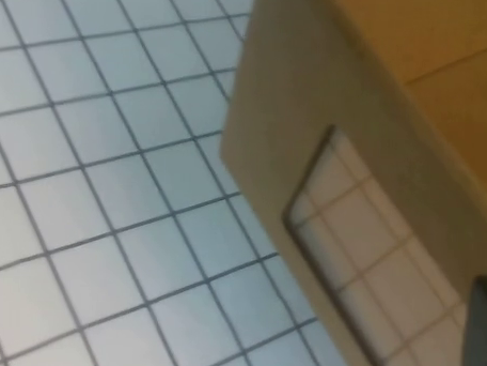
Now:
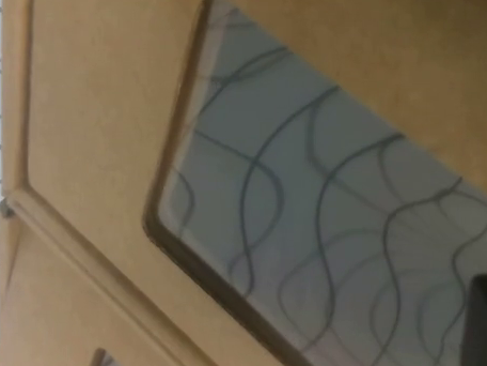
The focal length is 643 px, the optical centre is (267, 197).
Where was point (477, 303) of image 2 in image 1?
on the gripper
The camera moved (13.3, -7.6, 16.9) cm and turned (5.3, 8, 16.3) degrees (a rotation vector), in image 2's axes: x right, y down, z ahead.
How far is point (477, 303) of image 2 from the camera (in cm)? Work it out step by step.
In image 1: it moves with the camera, so can't triangulate
Depth by eye: about 10.7 cm
